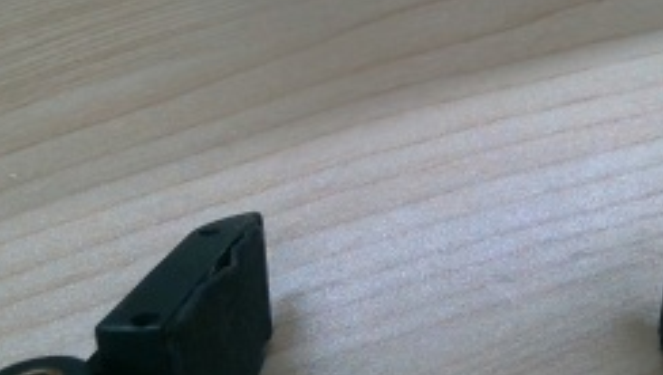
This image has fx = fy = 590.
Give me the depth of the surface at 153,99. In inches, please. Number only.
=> 5.5
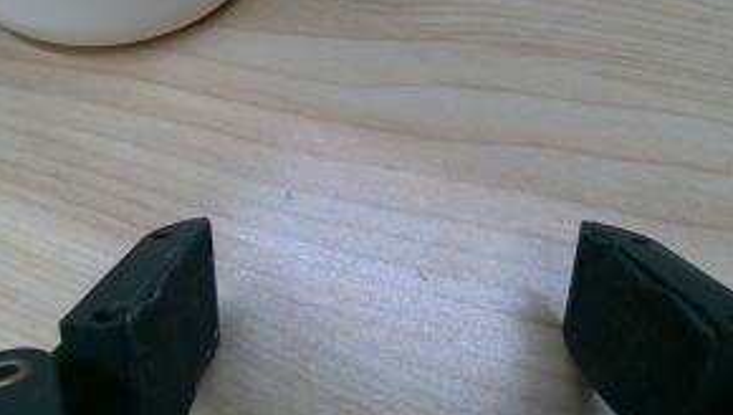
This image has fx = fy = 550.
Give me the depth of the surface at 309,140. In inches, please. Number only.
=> 5.1
